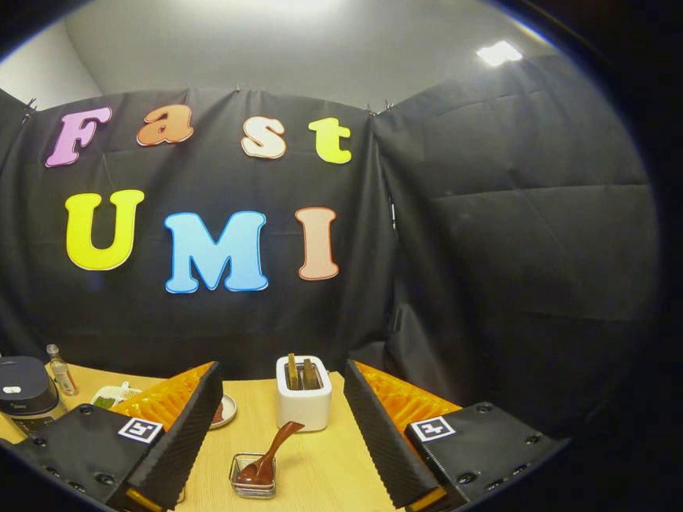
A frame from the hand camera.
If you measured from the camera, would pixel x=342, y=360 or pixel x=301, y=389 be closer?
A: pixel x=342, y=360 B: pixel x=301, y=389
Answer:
B
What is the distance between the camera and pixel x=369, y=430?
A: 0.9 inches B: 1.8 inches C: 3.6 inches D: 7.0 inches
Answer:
C
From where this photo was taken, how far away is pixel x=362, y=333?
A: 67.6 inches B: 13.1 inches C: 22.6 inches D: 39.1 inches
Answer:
D
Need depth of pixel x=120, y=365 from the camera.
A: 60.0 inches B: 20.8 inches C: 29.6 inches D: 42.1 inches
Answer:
B
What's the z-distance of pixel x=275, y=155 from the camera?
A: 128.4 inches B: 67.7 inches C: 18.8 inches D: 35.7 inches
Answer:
D
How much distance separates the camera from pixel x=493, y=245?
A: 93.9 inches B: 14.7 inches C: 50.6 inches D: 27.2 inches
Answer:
D
